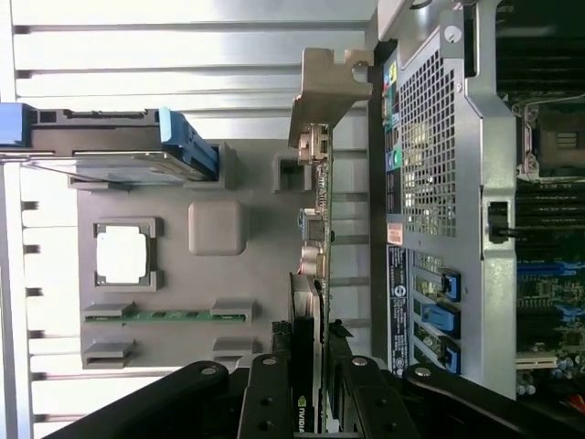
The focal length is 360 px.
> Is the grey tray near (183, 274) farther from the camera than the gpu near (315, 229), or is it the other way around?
The grey tray.
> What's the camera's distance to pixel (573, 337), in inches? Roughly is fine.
13 inches.
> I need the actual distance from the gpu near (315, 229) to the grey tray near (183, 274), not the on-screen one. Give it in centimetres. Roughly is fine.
21 centimetres.
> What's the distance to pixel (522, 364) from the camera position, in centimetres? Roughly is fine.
32 centimetres.
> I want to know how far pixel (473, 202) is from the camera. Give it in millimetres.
178 millimetres.
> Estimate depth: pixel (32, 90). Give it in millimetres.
330 millimetres.
